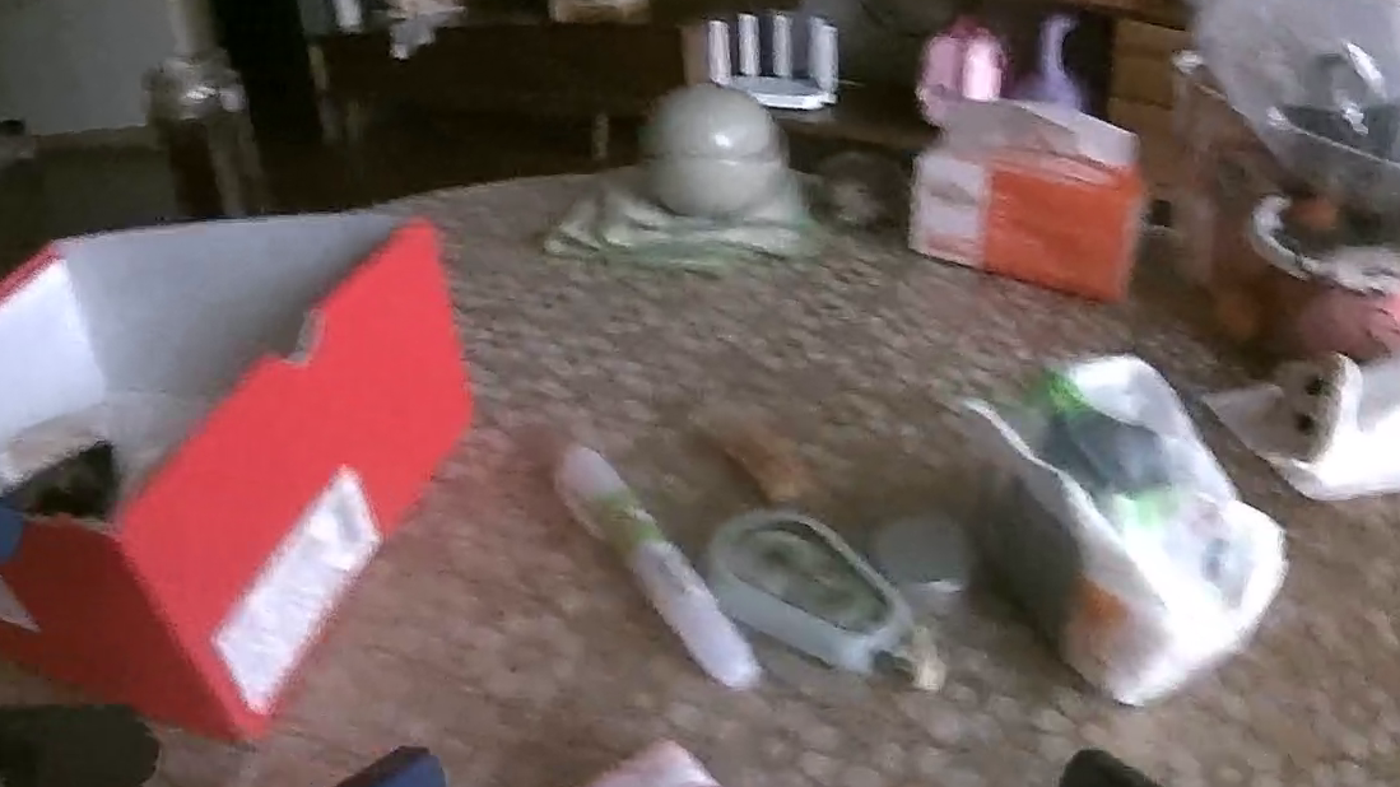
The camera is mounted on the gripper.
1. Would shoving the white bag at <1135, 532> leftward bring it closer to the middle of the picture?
yes
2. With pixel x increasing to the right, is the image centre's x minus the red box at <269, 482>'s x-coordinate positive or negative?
positive
